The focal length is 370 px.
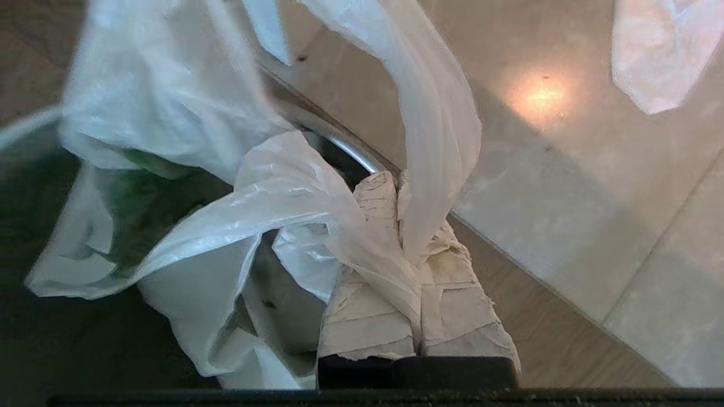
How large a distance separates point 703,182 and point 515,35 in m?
0.36

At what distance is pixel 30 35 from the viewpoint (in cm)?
38.9

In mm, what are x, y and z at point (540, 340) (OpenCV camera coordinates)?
(249, 191, 510)

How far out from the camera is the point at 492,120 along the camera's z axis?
18.45 inches

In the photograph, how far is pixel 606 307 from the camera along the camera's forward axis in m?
0.52

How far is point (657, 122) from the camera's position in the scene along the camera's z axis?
20.05 inches

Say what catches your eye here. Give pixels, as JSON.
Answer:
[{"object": "trash bag", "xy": [271, 193]}]

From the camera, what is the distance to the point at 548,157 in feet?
1.59

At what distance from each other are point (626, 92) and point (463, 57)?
9.59 inches

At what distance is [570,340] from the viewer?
0.52 m

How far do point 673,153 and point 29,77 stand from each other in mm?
822

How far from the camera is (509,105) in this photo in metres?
0.47

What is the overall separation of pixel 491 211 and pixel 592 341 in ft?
0.84

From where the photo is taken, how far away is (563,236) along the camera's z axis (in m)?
0.49

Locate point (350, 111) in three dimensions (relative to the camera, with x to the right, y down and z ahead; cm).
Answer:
(-1.6, -11.3, 43.9)
